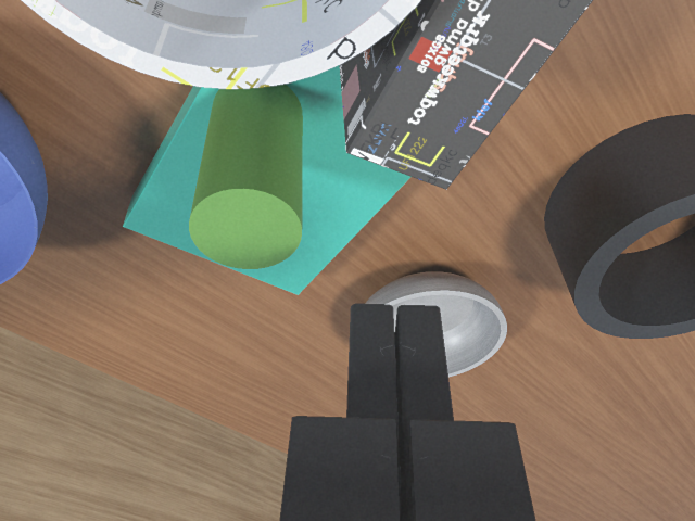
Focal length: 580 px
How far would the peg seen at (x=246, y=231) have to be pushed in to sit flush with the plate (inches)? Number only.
2.5

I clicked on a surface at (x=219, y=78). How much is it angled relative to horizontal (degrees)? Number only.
0

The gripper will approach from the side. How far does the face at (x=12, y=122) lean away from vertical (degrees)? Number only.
15

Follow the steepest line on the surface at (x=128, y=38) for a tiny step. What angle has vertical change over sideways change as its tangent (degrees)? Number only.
89

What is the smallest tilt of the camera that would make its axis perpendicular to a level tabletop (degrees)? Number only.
47

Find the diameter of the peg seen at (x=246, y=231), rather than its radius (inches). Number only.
1.3

